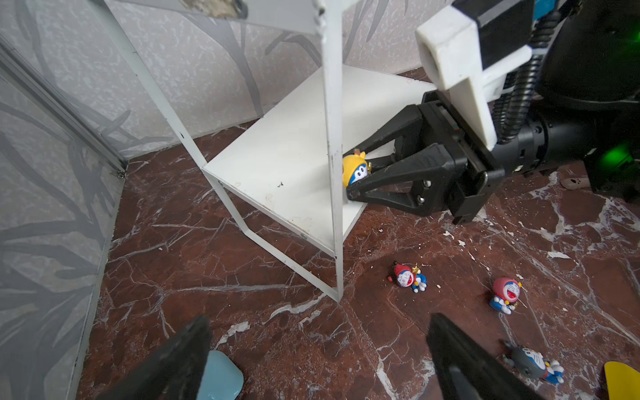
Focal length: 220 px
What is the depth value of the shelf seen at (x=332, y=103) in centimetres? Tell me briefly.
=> Looks like 9.3 centimeters.
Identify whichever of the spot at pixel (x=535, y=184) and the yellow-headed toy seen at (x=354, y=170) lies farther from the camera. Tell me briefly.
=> Farther: the spot at pixel (x=535, y=184)
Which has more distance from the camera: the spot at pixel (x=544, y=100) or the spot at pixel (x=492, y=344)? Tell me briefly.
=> the spot at pixel (x=492, y=344)
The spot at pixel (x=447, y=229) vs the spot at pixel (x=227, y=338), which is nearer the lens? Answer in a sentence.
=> That's the spot at pixel (x=227, y=338).
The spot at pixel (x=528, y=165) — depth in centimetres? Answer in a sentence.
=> I'd estimate 18.4 centimeters.
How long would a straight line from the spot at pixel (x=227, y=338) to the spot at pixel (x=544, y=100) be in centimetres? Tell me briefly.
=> About 42.9 centimeters apart.
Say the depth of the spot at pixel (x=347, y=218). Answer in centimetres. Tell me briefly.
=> Depth: 22.1 centimeters.
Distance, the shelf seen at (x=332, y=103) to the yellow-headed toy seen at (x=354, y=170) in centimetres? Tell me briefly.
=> 10.5 centimeters or so.
